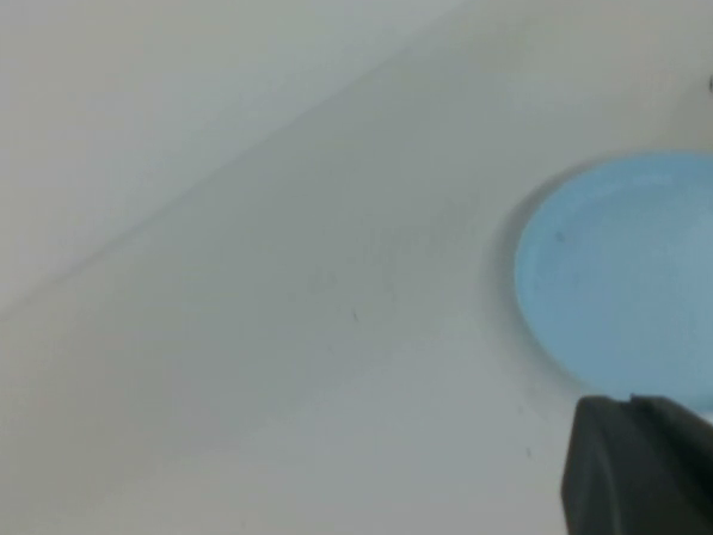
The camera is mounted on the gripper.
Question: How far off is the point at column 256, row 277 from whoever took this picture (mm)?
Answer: 545 mm.

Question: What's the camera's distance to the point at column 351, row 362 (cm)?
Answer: 49 cm.

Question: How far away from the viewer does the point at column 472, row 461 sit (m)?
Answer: 0.44 m.

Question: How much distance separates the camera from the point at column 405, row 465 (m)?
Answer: 0.44 m.

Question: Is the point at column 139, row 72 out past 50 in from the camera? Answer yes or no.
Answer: No.

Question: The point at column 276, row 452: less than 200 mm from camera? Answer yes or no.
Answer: No.

